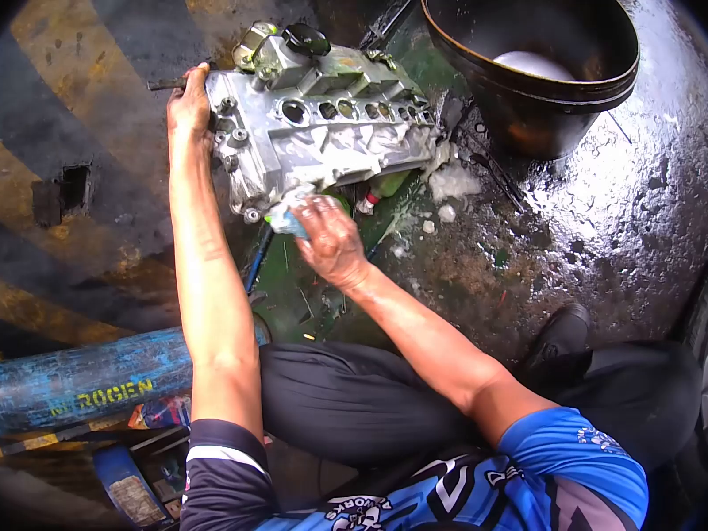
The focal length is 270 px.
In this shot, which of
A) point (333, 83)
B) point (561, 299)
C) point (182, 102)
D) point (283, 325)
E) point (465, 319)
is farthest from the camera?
point (283, 325)

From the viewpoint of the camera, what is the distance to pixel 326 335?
0.847 m

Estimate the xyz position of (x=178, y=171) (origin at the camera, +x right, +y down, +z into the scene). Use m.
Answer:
(-0.193, -0.105, 0.244)

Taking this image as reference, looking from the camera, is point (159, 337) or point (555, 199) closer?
point (555, 199)

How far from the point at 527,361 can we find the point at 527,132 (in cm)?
45.3

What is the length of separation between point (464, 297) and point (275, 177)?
0.493 m

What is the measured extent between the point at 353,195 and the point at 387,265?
211mm

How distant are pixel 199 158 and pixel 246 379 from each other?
26.0 cm

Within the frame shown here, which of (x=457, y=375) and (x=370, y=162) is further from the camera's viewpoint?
(x=370, y=162)

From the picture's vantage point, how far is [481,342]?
1.854 ft

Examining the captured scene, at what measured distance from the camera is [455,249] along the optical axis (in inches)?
23.47

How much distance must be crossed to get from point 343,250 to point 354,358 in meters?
0.204

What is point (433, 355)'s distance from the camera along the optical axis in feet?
1.101

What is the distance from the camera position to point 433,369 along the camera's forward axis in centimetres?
33.6

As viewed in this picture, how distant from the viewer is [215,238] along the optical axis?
27.9cm

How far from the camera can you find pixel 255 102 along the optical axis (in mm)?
281

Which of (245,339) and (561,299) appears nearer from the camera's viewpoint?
(245,339)

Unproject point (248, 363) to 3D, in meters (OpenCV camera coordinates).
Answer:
(-0.126, 0.117, 0.294)

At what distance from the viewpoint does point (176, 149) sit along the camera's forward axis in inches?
9.38

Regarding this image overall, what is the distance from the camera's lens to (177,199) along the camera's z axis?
0.824 ft

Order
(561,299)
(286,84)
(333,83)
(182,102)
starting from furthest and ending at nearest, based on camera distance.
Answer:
(561,299) → (333,83) → (286,84) → (182,102)

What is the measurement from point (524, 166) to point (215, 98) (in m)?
0.587

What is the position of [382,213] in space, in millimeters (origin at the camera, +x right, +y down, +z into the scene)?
(73, -134, 692)
